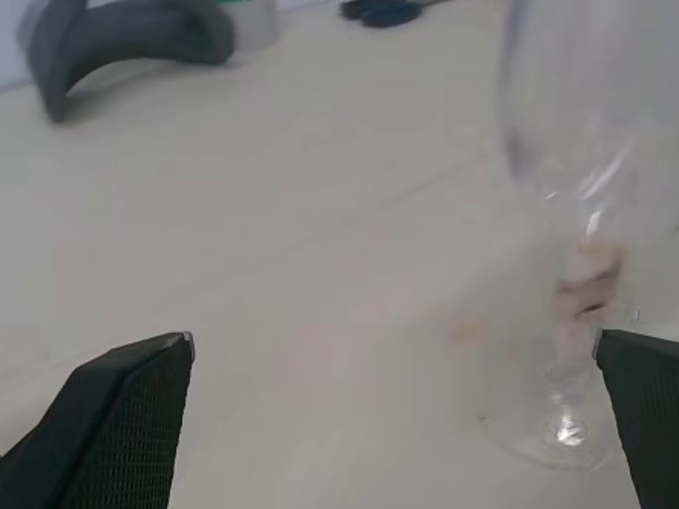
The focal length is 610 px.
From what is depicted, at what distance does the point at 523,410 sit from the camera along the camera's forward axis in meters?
0.22

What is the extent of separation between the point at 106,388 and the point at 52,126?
473 mm

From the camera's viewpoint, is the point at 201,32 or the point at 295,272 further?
the point at 201,32

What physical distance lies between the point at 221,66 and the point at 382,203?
283 mm

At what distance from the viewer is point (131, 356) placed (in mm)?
81

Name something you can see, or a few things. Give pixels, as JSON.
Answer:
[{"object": "glass", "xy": [619, 163]}]

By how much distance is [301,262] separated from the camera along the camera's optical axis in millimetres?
312

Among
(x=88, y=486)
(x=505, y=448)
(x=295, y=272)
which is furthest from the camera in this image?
(x=295, y=272)

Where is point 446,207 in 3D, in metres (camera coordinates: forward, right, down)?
(0.344, 0.060, -0.026)

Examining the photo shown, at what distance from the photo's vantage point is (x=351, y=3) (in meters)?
0.68

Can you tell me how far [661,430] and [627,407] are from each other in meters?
0.01

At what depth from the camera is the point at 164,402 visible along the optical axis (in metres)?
0.09

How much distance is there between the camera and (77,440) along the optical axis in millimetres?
63

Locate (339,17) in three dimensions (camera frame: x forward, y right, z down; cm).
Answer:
(67.4, 0.0, -25.7)

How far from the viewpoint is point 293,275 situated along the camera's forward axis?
11.94 inches

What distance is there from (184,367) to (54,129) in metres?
0.44

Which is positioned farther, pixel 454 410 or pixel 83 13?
pixel 83 13

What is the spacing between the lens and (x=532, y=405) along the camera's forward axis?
221 mm
